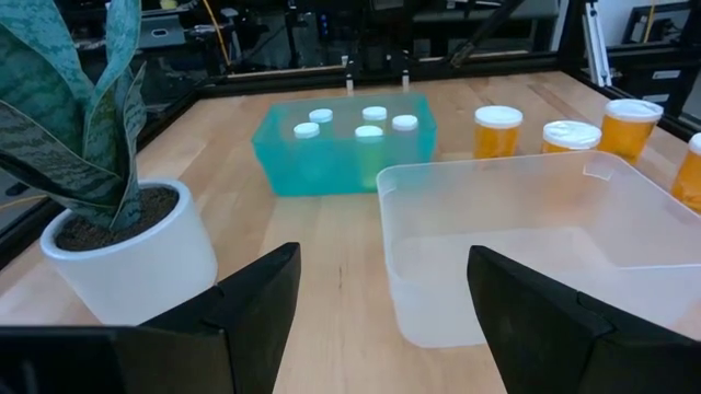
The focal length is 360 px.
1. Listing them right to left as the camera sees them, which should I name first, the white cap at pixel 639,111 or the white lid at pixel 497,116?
the white cap
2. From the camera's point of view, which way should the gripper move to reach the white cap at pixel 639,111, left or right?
right
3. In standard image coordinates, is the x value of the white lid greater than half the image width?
yes
